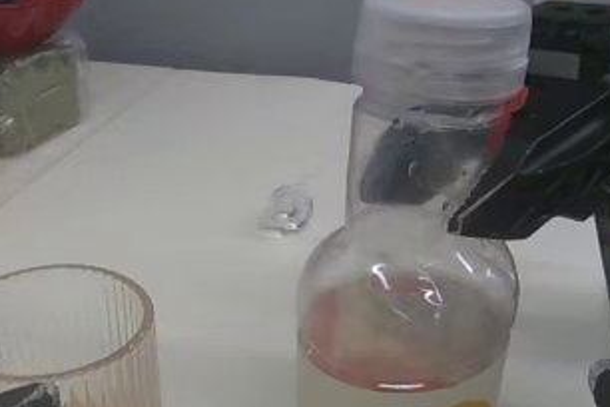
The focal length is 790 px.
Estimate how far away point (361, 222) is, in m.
0.204
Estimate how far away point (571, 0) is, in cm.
24.0
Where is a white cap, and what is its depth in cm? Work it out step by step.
Location: (435, 42)
Opposite edges: (359, 28), (527, 54)
Span in the image = √((527 − 359)² + (54 − 28)²) = 170 px
Real span ≈ 3.9 cm
Depth = focal length × real span / span in the image = 790 × 3.9 / 170 = 18.1 cm
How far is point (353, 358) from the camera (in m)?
0.211
